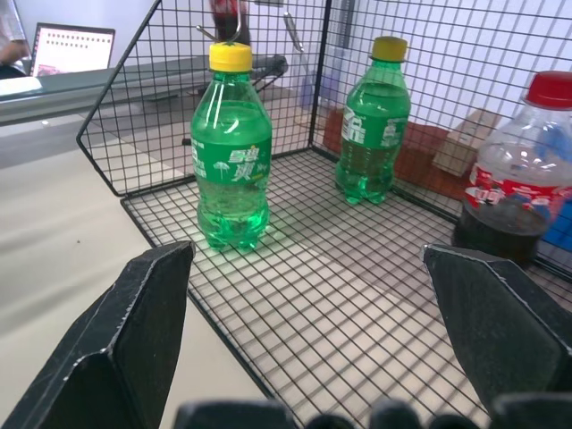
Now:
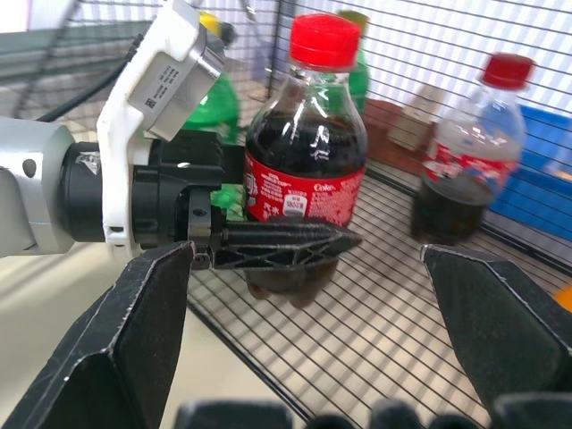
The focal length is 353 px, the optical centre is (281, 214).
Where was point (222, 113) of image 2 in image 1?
[254, 136]
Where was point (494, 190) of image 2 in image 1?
[548, 220]
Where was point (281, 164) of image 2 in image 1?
moved
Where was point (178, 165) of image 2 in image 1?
moved
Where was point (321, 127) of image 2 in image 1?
moved
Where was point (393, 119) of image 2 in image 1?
[438, 144]
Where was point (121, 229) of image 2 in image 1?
moved
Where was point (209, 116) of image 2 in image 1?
[240, 139]
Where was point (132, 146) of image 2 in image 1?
moved
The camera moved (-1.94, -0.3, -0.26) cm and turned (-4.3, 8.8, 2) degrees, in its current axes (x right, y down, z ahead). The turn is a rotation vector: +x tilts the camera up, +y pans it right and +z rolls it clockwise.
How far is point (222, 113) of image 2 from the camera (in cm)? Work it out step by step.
Match in image 1: (254, 136)
Lens distortion: small
Without the rotation = (254, 136) rotated by (4.3, -8.8, -2) degrees = (194, 107)
Parallax in x = 194 - 222 = -28 px
Pixels from centre = 194 - 281 = -87 px
Depth = (focal length * move right - pixels from centre * move ahead) / parallax = (353 * (-1.94) - (-87) * (-0.26)) / (-28) = (-684.82 - 22.62) / (-28) = -707.44 / (-28) = 25.3 cm
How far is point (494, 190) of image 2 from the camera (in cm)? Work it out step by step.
Match in image 1: (548, 220)
Lens distortion: small
Without the rotation = (548, 220) rotated by (4.3, -8.8, -2) degrees = (471, 187)
Parallax in x = 471 - 494 = -23 px
Pixels from centre = 471 - 281 = 190 px
Depth = (focal length * move right - pixels from centre * move ahead) / parallax = (353 * (-1.94) - 190 * (-0.26)) / (-23) = (-684.82 - (-49.4)) / (-23) = -635.42 / (-23) = 27.6 cm
